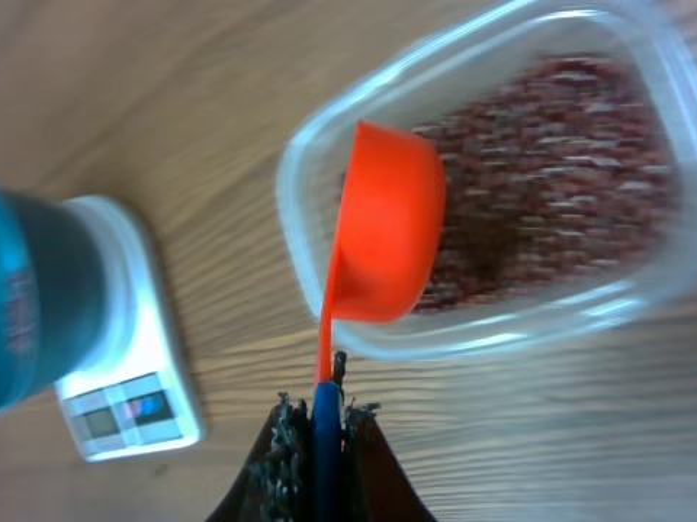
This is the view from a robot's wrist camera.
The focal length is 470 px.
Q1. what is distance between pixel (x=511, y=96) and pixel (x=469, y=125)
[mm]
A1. About 22mm

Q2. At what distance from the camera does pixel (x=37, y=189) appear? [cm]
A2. About 46.7cm

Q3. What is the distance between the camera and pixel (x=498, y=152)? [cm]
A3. About 21.7cm

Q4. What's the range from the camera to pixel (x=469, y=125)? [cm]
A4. About 22.1cm

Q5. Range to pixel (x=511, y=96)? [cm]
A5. About 20.8cm

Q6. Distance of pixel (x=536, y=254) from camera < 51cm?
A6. Yes

